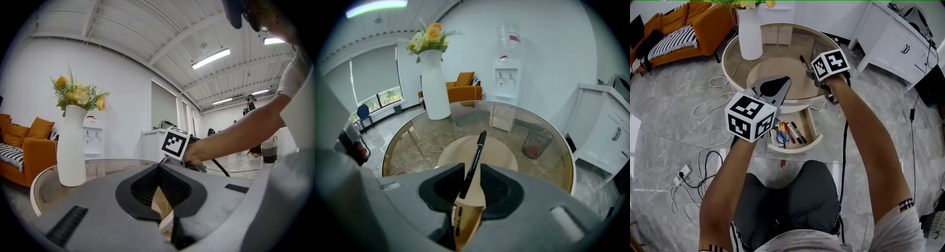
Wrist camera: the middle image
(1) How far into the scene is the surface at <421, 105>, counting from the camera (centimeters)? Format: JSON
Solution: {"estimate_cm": 248.3}
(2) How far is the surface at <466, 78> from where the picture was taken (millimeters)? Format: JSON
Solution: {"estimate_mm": 1172}
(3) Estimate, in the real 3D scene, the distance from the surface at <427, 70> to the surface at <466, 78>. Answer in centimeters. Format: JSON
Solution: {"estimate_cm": 119.6}
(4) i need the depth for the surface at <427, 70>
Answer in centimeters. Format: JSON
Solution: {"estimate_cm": 17.9}
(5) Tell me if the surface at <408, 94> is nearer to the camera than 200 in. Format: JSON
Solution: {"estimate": true}
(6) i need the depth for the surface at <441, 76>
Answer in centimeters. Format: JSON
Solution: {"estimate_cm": 21.4}
